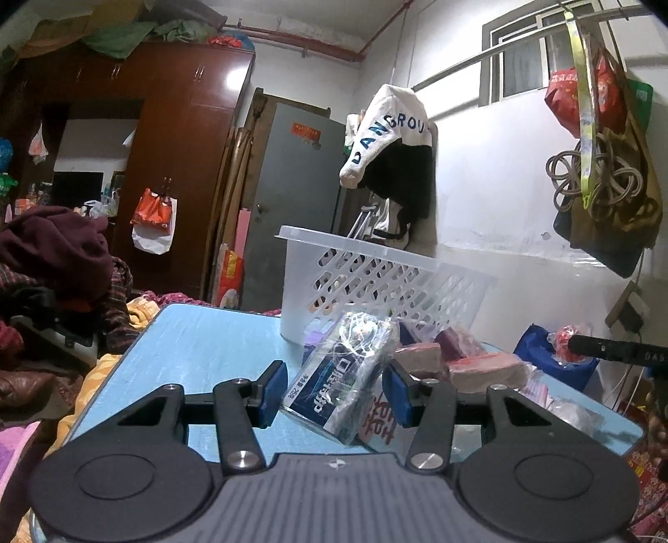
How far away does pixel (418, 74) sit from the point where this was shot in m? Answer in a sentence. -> It's about 1.65m away.
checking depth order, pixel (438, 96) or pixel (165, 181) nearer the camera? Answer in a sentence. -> I'd say pixel (438, 96).
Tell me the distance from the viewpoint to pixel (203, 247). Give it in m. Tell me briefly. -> Roughly 2.24m from the viewpoint.
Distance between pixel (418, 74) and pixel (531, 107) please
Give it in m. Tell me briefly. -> 1.12m or so.
